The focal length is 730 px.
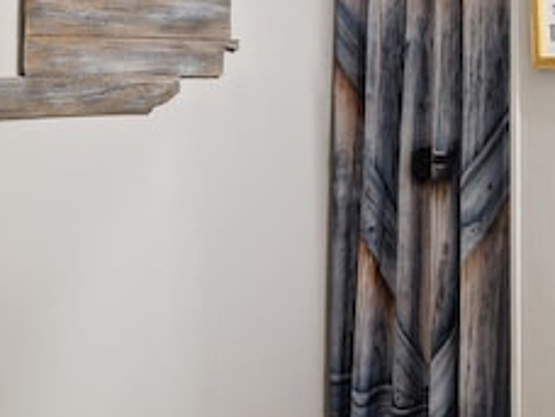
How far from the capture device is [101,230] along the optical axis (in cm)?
198

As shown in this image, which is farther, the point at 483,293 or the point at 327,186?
the point at 327,186

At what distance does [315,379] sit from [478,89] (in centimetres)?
110

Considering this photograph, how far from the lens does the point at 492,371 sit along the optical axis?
1733mm

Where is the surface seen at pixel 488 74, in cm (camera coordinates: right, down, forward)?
(51, -32, 168)

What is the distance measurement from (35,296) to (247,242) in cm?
56

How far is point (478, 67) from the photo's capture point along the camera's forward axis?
1682mm

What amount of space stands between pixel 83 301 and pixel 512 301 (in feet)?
3.51

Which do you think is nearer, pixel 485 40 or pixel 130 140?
pixel 485 40

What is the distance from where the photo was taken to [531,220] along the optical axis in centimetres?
143

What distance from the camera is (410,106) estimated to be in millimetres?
1919

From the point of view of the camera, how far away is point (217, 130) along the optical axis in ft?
6.86

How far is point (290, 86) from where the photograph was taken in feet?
7.15

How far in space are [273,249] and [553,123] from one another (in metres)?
1.06

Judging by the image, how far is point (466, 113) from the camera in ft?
5.58

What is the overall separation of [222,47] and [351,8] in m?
0.40

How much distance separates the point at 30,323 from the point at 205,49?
81cm

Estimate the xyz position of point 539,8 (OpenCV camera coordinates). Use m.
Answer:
(0.50, -0.38, 1.32)

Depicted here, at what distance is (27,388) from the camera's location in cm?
193

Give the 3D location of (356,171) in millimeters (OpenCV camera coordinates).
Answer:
(249, -113, 2209)
